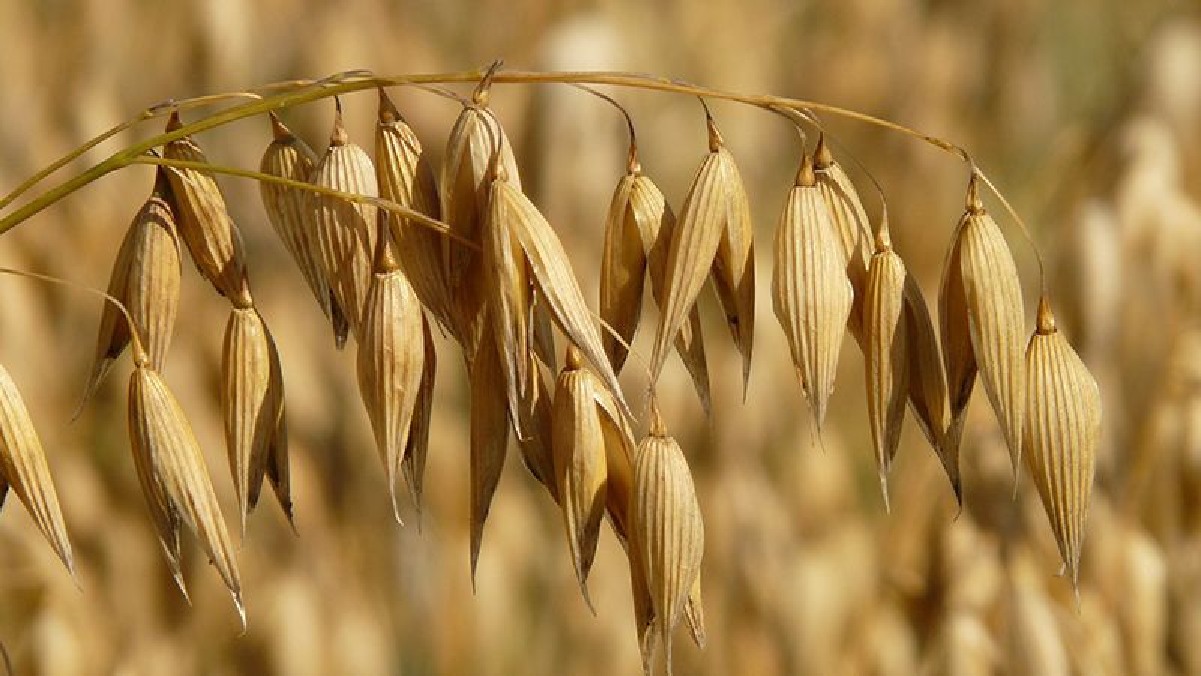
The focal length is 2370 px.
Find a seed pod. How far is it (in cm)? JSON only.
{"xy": [984, 323], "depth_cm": 19.1}
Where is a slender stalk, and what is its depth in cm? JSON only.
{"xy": [313, 188], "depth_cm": 17.6}
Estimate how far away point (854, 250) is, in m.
0.199
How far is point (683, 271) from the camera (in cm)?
18.9
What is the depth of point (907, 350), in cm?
19.6
